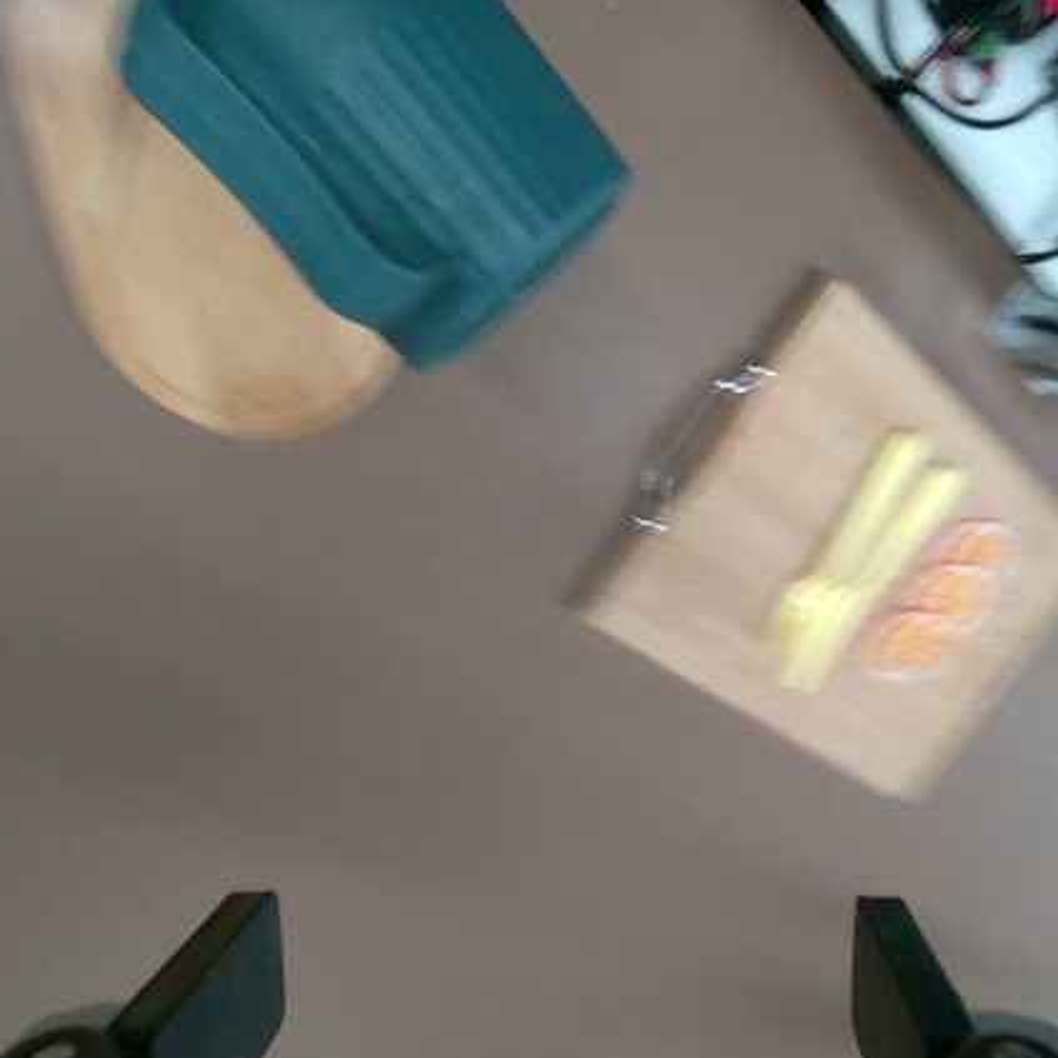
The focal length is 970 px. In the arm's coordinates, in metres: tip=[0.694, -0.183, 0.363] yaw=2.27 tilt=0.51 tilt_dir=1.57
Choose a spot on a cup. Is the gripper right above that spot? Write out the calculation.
Cup: pixel (358, 138)
Going straight down, the gripper lands at: (309, 444)
Offset right in the picture ~ -0.003 m
Offset up in the picture ~ 0.129 m
Picture right, in the arm's axes = (cos(yaw), sin(yaw)) = (cos(2.27), sin(2.27)) = (-0.644, 0.765)
Picture up, in the arm's axes = (-sin(yaw), cos(yaw)) = (-0.765, -0.644)
Move = offset right * picture right + offset up * picture up = -0.003 * (-0.644, 0.765) + 0.129 * (-0.765, -0.644) = (-0.097, -0.085) m
Goal = tip + move = (0.694, -0.183) + (-0.097, -0.085) = (0.597, -0.268) m
Length of the move = sqrt((-0.097)**2 + (-0.085)**2) = 0.129 m
Lined up (within 0.02 m)? 0.129 >= 0.02, so no
